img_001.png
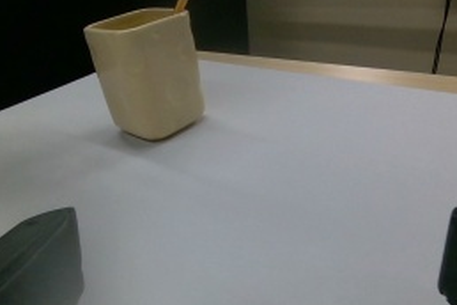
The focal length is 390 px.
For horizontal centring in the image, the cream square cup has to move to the right.
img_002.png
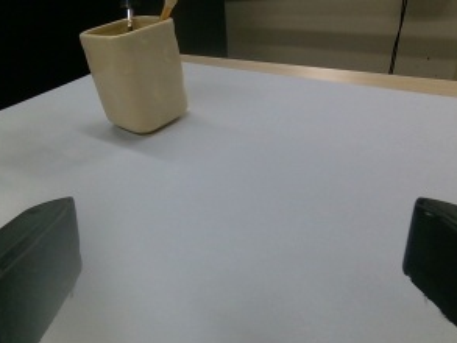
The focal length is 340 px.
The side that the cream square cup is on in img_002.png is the left.
